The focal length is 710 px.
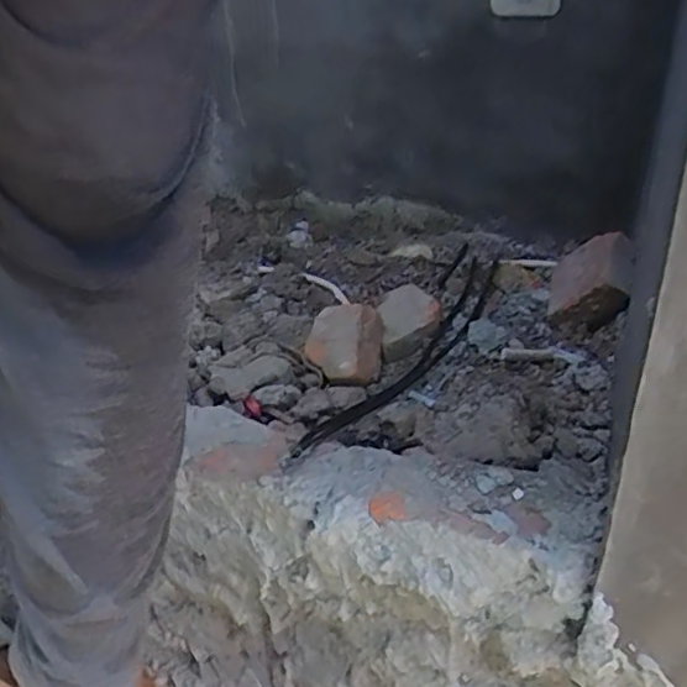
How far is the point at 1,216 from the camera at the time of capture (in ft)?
0.971

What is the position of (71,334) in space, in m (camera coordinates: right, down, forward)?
(-0.122, -0.004, 0.316)

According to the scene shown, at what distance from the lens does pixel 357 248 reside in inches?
41.05

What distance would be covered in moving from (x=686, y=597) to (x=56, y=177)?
43.7 centimetres

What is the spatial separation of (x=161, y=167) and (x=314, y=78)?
2.683 feet

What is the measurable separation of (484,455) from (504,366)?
194 mm

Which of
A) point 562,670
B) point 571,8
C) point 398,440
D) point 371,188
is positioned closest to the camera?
point 562,670

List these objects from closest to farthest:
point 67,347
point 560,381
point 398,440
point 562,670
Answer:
point 67,347 → point 562,670 → point 398,440 → point 560,381

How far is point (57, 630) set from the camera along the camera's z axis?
380 mm

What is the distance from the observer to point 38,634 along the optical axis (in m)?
0.386

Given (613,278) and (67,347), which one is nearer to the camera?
(67,347)

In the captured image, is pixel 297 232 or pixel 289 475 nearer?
pixel 289 475

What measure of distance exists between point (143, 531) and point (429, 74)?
749 mm

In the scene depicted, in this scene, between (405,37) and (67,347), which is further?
(405,37)

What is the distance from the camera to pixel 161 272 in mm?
312

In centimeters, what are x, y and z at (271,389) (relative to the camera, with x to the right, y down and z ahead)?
(-7.8, 5.0, 76.2)

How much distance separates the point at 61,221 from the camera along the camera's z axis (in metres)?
0.296

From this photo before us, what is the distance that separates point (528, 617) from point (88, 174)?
437mm

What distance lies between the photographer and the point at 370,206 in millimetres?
1070

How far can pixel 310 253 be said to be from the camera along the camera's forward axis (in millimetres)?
1049

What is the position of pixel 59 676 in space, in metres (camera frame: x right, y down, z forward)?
(-0.155, 0.182, 0.388)

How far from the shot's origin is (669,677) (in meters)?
0.490

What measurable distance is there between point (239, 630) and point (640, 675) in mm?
357
